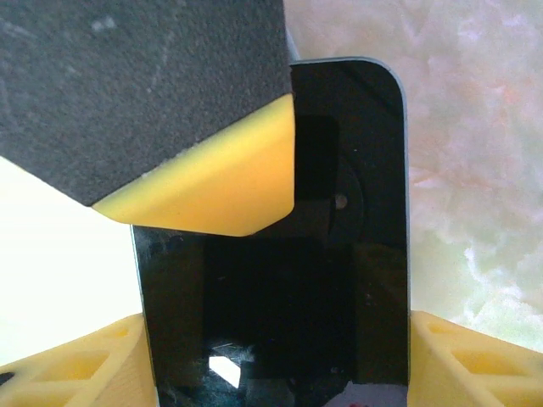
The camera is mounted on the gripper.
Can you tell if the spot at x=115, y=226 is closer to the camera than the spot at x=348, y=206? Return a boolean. false
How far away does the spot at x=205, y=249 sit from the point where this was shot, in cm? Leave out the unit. 8.3
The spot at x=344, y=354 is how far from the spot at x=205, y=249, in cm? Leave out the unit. 4.5
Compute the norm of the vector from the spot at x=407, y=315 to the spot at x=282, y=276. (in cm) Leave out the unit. 3.4
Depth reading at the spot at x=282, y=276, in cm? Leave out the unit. 8.3
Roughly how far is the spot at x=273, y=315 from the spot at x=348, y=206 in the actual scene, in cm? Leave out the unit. 3.4
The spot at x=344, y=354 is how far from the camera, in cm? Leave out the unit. 8.6
